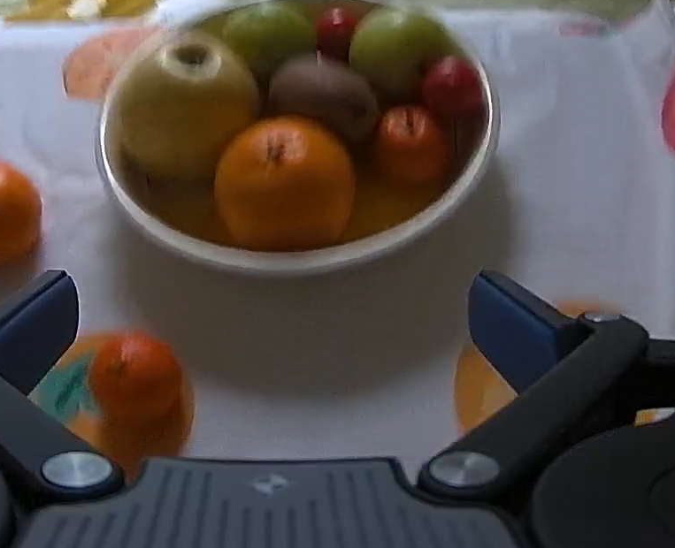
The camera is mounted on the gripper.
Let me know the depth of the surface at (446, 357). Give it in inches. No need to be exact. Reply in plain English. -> The range from the camera to the surface at (446, 357) is 11 in.
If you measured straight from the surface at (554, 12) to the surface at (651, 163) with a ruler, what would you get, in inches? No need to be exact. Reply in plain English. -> Going straight from the surface at (554, 12) to the surface at (651, 163) covers 17 in.
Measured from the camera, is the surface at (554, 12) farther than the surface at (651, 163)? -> yep
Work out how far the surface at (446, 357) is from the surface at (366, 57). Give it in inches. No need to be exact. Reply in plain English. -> The actual distance between the surface at (446, 357) and the surface at (366, 57) is close to 6 in.
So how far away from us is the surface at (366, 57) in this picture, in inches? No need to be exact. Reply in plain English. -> The photo places the surface at (366, 57) at a depth of 13 in.
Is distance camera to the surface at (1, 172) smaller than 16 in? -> yep
